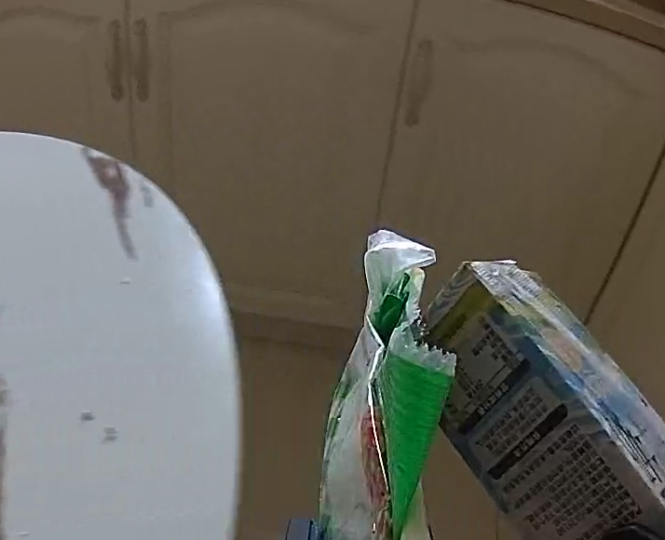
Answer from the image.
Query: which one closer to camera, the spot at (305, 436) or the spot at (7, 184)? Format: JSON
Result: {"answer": "spot at (7, 184)"}
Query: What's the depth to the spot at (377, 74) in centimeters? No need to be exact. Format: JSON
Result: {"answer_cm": 82}
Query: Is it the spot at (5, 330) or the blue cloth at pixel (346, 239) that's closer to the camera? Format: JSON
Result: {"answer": null}
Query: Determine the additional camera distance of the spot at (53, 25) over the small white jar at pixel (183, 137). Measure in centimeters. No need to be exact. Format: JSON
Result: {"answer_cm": null}
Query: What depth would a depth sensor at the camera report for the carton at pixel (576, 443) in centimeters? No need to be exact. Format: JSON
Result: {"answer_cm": 14}
